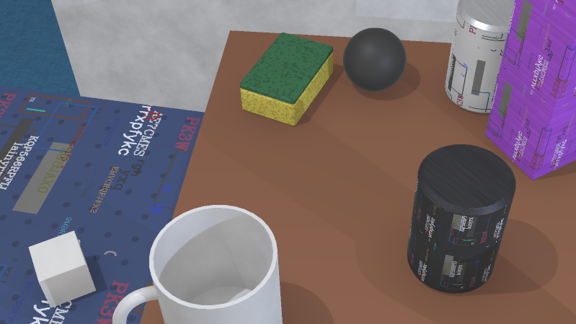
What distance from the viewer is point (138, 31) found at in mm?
1177

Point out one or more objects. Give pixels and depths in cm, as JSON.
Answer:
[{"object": "can", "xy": [459, 217], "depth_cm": 56.1}, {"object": "ball", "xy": [374, 59], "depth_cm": 76.6}, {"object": "mug", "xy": [211, 274], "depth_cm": 62.7}]

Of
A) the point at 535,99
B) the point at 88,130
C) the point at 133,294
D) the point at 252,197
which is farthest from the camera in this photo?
the point at 88,130

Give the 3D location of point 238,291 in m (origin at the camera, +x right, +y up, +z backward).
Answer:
(-0.041, -0.109, -0.640)

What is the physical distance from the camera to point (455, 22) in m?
0.743

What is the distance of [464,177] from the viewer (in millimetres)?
579

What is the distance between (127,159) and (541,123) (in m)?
0.397

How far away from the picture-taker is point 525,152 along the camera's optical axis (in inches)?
28.05

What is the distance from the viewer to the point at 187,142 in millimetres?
773

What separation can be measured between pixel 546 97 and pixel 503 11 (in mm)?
111

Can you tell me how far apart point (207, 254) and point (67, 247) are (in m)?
0.125

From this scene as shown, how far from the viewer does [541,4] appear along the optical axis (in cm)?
61.9

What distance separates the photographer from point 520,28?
654 mm

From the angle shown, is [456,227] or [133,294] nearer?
[133,294]

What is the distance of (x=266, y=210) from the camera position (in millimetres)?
705

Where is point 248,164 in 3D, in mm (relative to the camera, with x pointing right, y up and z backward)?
(-39, -3, -746)

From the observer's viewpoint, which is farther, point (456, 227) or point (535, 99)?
point (535, 99)

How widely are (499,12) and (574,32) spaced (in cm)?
13.3
